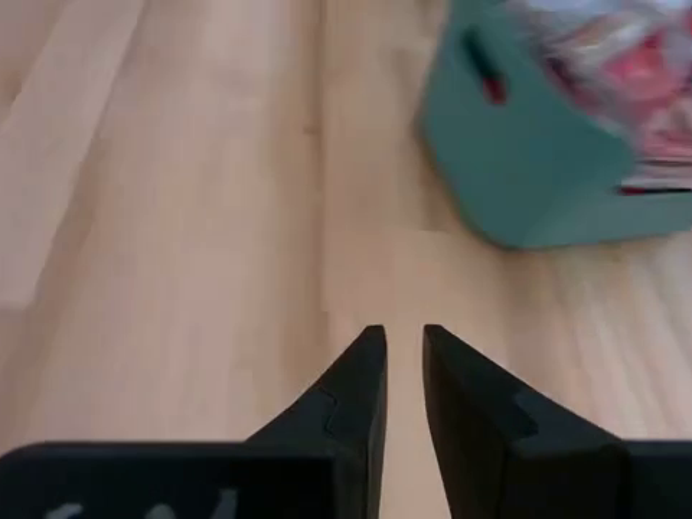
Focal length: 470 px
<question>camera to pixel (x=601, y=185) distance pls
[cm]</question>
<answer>I'd say 24.3 centimetres.</answer>
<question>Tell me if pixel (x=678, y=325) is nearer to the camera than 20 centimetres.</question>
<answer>No.</answer>
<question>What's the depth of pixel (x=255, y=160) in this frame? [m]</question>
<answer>The depth is 0.292 metres.</answer>
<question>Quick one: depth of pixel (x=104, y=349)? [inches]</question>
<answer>8.3 inches, roughly.</answer>
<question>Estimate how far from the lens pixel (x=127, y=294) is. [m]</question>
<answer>Approximately 0.226 metres.</answer>
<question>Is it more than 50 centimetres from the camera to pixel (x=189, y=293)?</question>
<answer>No.</answer>
